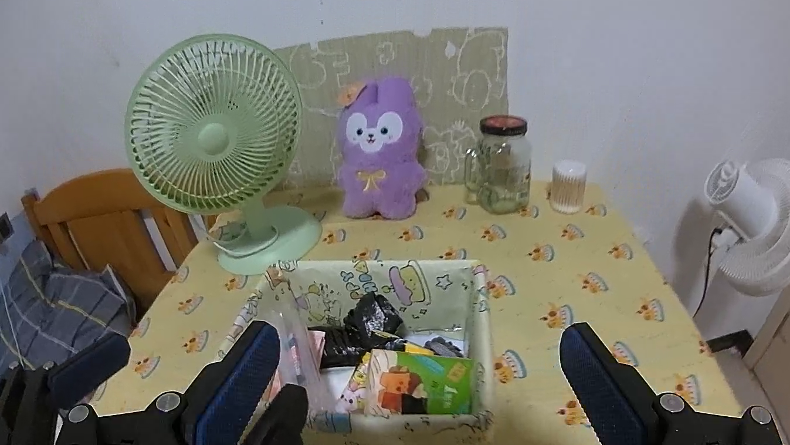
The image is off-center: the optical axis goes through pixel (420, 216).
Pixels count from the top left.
What are the camera-frame x, y, z coordinates of the purple plush rabbit, in centimeters? The axes are x right, y down, z forward. [-5.8, -10.8, 52.8]
Give me the signed offset of the mint-green desk fan from the camera along each of the axes x right, y down, z forward, in centimeters. [-21.4, -8.8, 32.8]
